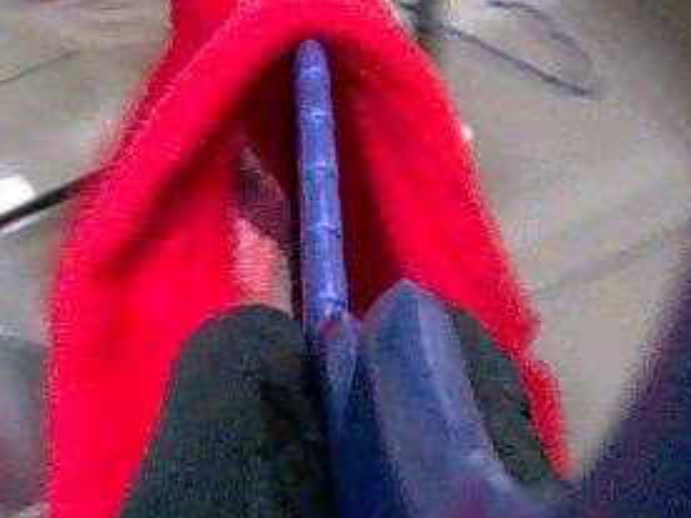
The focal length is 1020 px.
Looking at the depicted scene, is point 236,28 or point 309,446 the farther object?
point 236,28

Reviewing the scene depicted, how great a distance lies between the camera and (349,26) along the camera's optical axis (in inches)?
5.08

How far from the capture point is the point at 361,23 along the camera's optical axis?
0.130 metres

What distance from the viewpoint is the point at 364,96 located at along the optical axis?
0.133m

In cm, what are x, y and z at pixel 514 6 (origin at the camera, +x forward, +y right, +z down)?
(114.3, 18.5, -28.0)

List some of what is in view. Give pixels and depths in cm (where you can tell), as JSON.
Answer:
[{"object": "red garment", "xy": [211, 206], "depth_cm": 12.9}, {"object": "blue hanger", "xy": [324, 221]}]

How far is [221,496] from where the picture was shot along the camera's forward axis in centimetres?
6.4

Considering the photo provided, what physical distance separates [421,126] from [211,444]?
7.4 centimetres

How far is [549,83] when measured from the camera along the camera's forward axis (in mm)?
1078

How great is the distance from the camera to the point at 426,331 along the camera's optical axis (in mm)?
74

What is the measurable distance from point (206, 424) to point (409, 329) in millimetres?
16

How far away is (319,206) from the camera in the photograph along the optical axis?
113 millimetres

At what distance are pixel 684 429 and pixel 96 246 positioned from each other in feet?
0.263

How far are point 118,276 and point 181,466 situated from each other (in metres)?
0.063

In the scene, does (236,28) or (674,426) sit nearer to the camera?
(674,426)

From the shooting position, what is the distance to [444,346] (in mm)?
73

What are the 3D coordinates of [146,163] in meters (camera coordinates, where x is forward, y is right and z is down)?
(0.122, -0.024, -0.012)
